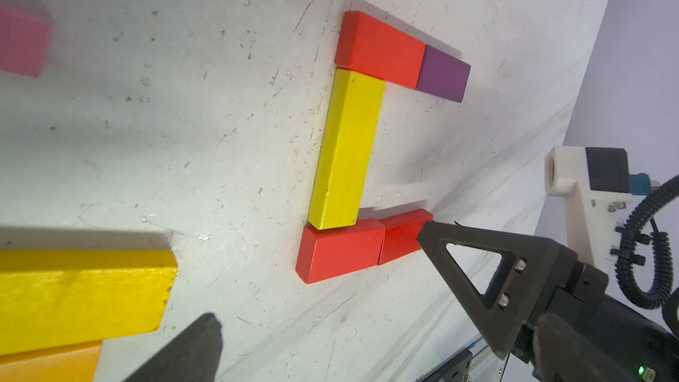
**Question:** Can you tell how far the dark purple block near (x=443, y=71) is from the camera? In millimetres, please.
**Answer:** about 230 mm

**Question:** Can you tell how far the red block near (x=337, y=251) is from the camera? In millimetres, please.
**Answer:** about 203 mm

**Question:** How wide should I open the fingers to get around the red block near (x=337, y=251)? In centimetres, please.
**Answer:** about 3.2 cm

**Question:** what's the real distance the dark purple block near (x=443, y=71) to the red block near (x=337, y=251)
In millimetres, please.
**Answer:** about 139 mm

